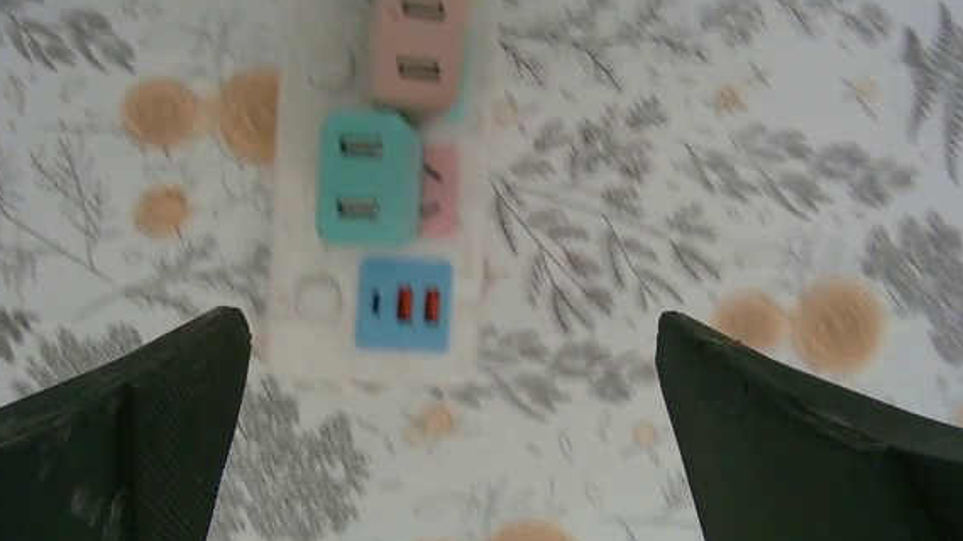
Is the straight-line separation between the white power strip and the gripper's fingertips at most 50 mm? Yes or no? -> no
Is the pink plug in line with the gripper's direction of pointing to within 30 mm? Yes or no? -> yes
